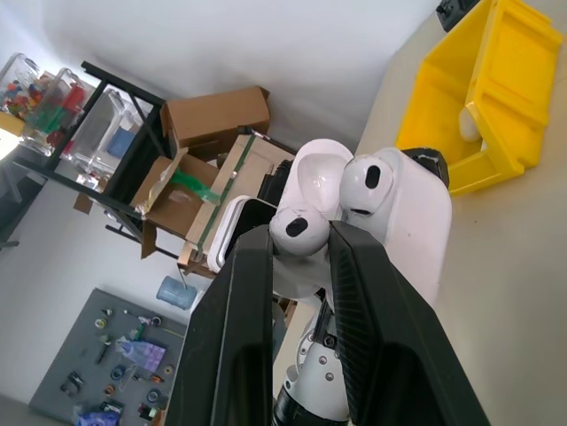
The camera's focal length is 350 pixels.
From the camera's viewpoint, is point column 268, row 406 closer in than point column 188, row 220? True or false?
True
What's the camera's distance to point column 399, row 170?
4.4 in
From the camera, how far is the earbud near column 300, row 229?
3.7 in
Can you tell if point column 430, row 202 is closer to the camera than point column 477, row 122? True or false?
True
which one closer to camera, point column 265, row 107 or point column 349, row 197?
Point column 349, row 197
